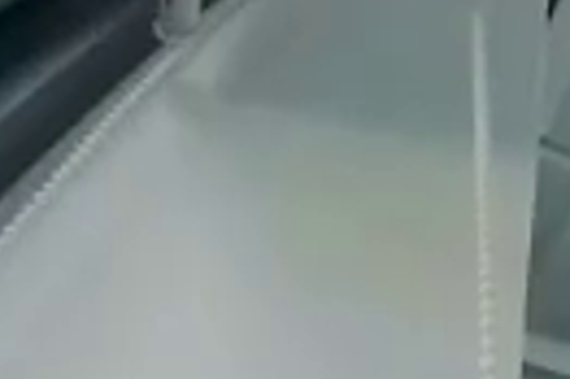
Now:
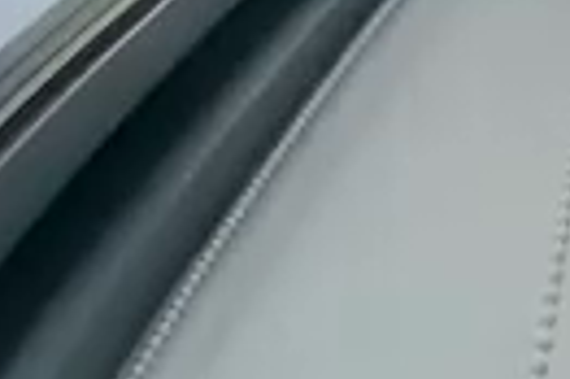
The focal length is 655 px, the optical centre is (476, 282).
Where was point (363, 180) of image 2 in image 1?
out of view
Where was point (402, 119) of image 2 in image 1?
out of view
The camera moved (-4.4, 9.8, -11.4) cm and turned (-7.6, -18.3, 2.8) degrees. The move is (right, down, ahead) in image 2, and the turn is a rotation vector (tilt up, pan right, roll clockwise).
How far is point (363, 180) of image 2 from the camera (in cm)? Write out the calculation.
In image 1: out of view, so can't triangulate
Estimated depth ≈ 31.2 cm
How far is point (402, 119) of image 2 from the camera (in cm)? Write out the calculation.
In image 1: out of view, so can't triangulate
Estimated depth ≈ 34.0 cm
